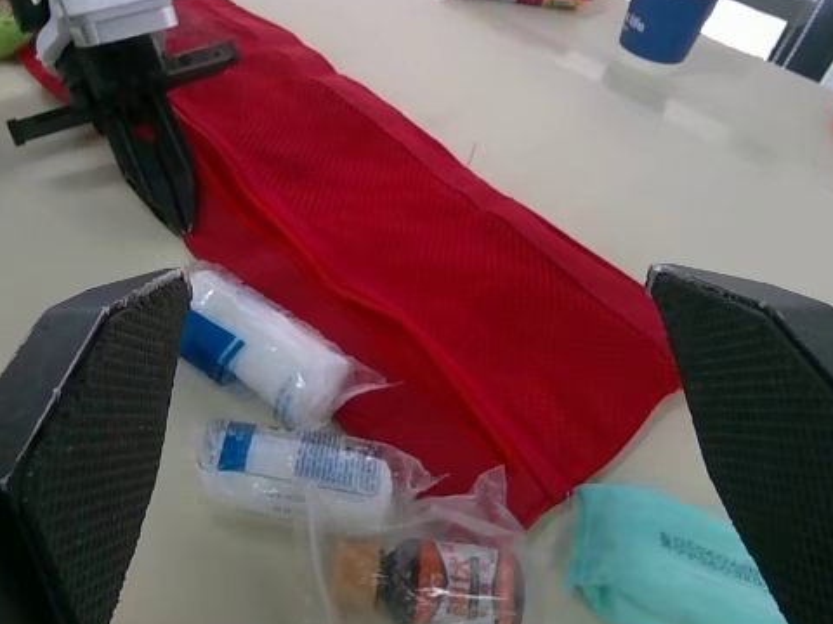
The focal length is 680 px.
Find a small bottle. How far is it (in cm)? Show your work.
Position in the image: (464, 588)
Edge pixels: (333, 570), (524, 597)
Span in pixels = √((524 − 333)² + (597 − 570)²) = 193 px
Actual span ≈ 6.4 cm
Depth = focal length × actual span / span in pixels = 680 × 6.4 / 193 = 22.5 cm
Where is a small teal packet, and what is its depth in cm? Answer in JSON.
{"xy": [669, 574], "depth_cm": 22.9}
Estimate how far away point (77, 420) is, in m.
0.066
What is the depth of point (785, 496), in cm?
7.1
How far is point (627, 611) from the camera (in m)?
0.230
